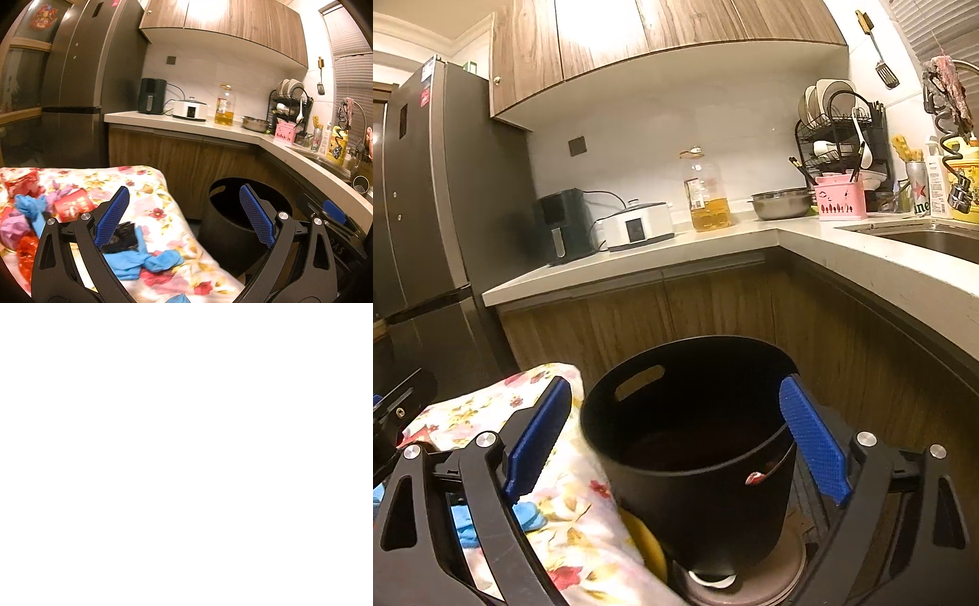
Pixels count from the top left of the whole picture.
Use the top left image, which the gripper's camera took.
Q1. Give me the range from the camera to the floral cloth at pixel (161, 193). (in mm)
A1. 396 mm

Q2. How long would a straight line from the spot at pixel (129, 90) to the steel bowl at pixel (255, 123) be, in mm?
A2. 1100 mm

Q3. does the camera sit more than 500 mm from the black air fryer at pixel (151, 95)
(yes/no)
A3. yes

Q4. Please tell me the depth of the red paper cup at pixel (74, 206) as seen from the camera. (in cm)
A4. 19.4 cm

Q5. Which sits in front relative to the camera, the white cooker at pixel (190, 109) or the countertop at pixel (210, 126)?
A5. the countertop

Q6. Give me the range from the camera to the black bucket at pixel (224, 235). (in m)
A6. 0.226 m

